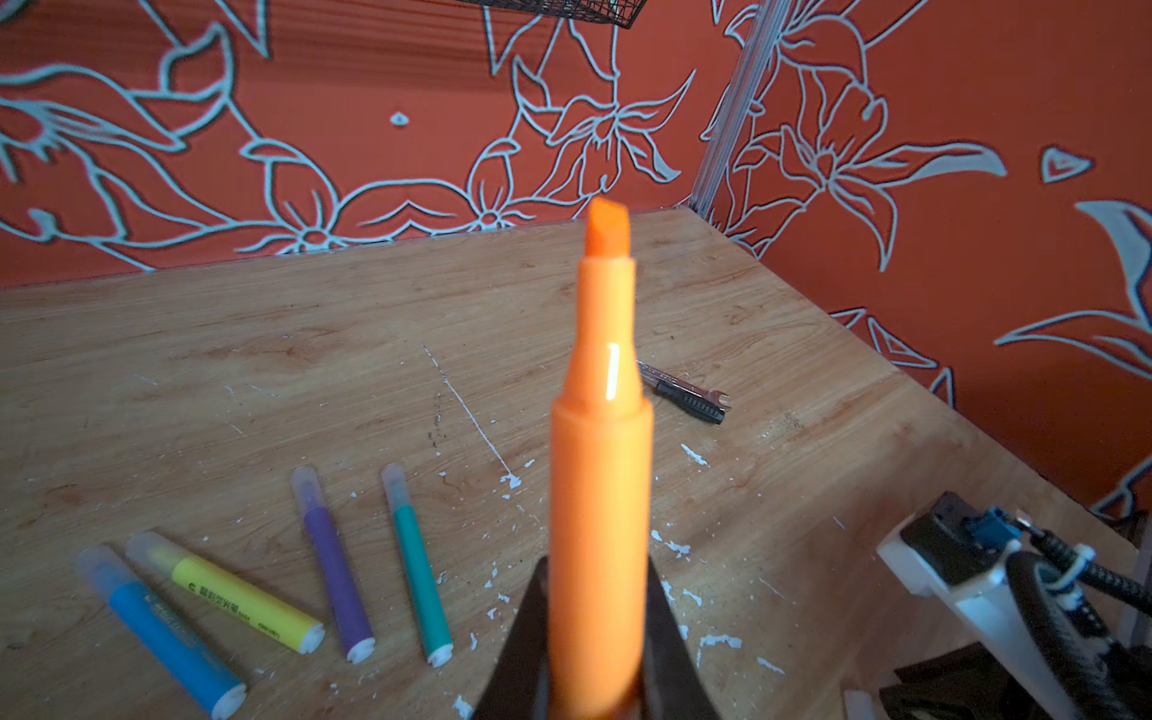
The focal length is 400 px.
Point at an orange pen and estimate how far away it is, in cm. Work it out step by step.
Pixel: (602, 411)
Endpoints: (551, 458), (650, 460)
Size in the image = √((650 - 551)² + (460 - 458)²) = 99 px
True size ≈ 1.4 cm
Distance = focal length · true size / size in the image = 400 · 1.4 / 99 = 5.7 cm
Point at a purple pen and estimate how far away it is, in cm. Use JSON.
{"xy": [354, 626], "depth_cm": 24.2}
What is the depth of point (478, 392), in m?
0.396
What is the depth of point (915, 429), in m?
0.480
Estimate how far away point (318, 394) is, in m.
0.360
